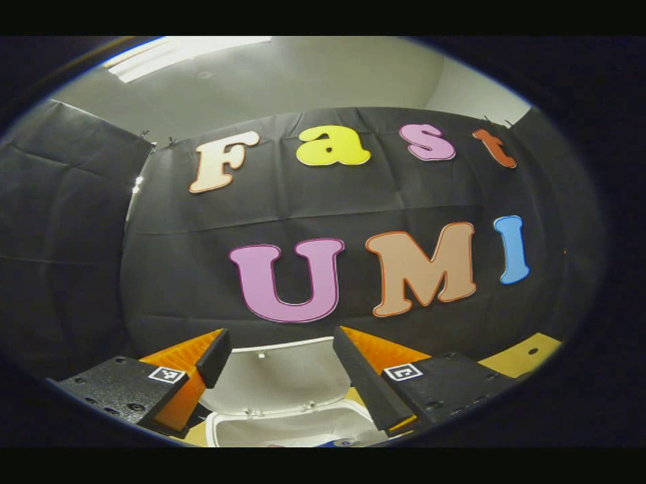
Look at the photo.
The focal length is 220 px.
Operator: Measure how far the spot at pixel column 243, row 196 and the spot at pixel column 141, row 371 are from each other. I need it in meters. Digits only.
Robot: 0.610
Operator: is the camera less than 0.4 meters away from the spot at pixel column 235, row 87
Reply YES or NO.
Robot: NO
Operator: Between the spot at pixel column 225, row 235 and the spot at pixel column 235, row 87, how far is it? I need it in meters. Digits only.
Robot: 0.888
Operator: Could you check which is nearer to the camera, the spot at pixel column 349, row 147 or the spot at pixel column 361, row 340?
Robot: spot at pixel column 361, row 340
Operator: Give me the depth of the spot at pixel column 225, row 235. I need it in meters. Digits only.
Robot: 0.575
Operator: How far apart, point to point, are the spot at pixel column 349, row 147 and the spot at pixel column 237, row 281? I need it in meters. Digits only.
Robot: 0.581
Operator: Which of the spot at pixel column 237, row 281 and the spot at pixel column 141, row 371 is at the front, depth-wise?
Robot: spot at pixel column 141, row 371
